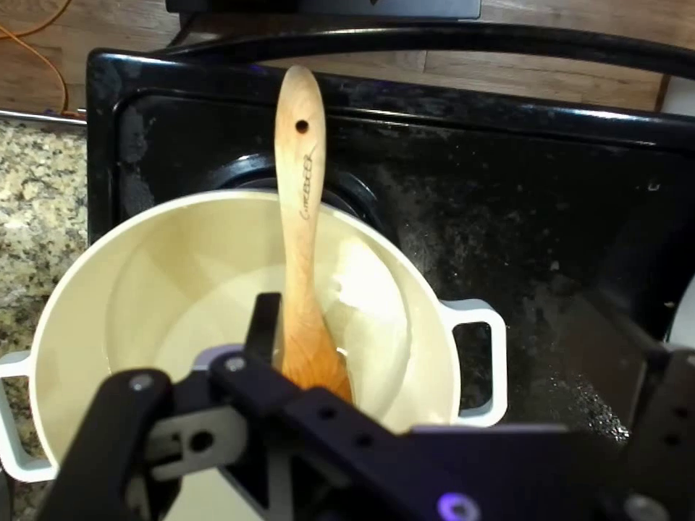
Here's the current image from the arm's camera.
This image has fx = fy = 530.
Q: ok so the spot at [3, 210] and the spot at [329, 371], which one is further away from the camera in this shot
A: the spot at [3, 210]
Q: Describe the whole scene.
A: A large cream-coloured pot with white handles sits on a black stovetop, with a utensil resting inside it. A speckled countertop is on the left and a wood-look floor is visible at the top. Dark parts of a gripper cover much of the bottom of the view.
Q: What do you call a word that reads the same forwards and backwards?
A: A palindrome.
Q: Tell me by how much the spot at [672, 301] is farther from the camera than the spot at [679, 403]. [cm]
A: ~35.3 centimetres
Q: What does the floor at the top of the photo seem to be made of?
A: It seems to be made of wood or a wood-look material.
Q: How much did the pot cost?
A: Can't tell from the photo.
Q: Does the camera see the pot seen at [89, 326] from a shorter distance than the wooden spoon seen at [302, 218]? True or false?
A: false
